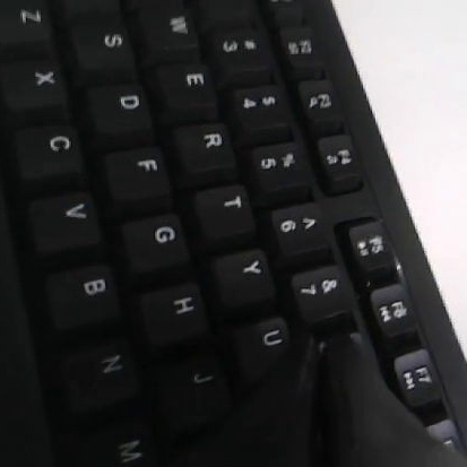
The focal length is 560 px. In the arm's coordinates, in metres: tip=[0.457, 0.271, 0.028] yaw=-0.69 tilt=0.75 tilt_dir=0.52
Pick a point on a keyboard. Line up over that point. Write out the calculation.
Keyboard: pixel (180, 204)
Where the gripper would land: (290, 409)
Error right in the image ≈ -0.031 m
Error up in the image ≈ 0.052 m
Image right, in the arm's axes = (cos(yaw), sin(yaw)) = (cos(-0.69), sin(-0.69)) = (0.771, -0.637)
Image up, in the arm's axes = (-sin(yaw), cos(yaw)) = (0.637, 0.771)
Move = error right × image right + error up × image up = -0.031 × (0.771, -0.637) + 0.052 × (0.637, 0.771) = (0.009, 0.060) m
New position = tip + move = (0.457, 0.271) + (0.009, 0.060) = (0.466, 0.331) m
Length of the move = √(0.009² + 0.060²) = 0.061 m
Lined up to begin with (within 0.02 m)? 0.061 ≥ 0.02, so no
